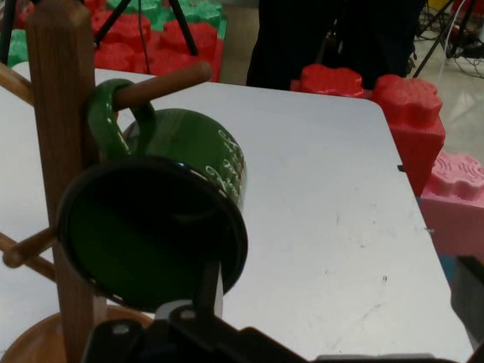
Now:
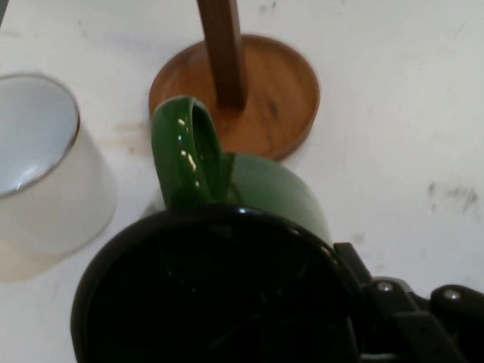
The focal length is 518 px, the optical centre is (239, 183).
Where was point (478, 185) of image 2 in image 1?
out of view
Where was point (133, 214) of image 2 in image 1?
out of view
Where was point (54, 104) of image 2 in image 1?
out of view
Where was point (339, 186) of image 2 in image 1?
out of view
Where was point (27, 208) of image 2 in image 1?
out of view
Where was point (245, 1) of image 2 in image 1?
hidden
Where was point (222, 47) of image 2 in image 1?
[79, 349]
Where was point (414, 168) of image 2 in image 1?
out of view
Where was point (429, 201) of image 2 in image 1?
out of view
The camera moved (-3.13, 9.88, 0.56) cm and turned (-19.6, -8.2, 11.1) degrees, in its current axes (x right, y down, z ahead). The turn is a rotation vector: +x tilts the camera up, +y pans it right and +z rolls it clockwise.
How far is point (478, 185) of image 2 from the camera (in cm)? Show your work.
In image 1: out of view, so can't triangulate
Depth: about 38.8 cm
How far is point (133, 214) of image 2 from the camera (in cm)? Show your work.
In image 1: out of view, so can't triangulate
Depth: about 41.6 cm
